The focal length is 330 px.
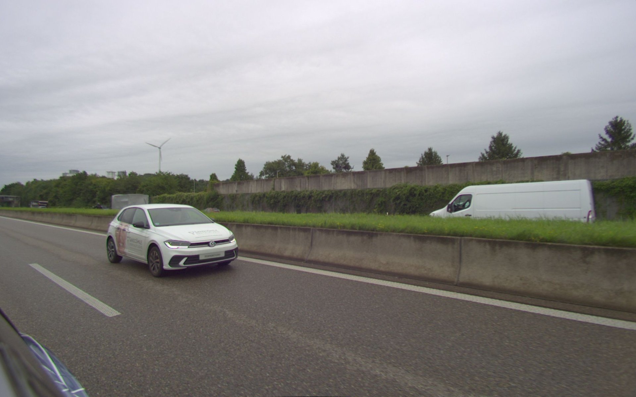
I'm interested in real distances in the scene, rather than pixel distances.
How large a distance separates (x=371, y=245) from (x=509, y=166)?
2996cm

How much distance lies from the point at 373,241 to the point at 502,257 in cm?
241

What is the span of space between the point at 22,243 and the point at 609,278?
18.3 meters

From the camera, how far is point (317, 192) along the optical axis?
45883 mm

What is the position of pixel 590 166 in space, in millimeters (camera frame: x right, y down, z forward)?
(22838, -2503, 27246)

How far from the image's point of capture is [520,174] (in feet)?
99.9

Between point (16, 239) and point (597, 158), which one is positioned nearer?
point (16, 239)

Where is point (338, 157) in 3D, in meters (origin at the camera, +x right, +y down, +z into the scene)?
(5.07, -7.63, 65.59)

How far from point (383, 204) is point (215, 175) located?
44737 mm

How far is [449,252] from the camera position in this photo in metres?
5.90

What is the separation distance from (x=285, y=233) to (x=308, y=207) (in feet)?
126

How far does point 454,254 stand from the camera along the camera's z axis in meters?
5.85

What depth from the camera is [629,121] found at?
122ft

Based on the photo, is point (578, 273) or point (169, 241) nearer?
point (578, 273)

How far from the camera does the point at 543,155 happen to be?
2938 centimetres

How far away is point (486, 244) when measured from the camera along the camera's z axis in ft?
18.2

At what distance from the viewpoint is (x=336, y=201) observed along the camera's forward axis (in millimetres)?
43979

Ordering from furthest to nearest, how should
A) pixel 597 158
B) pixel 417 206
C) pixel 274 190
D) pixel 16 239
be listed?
pixel 274 190 > pixel 417 206 > pixel 597 158 > pixel 16 239

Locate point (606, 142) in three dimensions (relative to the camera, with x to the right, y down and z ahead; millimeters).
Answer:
(34189, -6202, 38469)

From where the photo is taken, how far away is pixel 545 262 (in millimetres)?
4969

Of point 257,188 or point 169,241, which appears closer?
point 169,241

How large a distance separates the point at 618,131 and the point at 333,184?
1323 inches

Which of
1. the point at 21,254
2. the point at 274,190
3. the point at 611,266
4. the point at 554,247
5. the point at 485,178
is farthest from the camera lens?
the point at 274,190
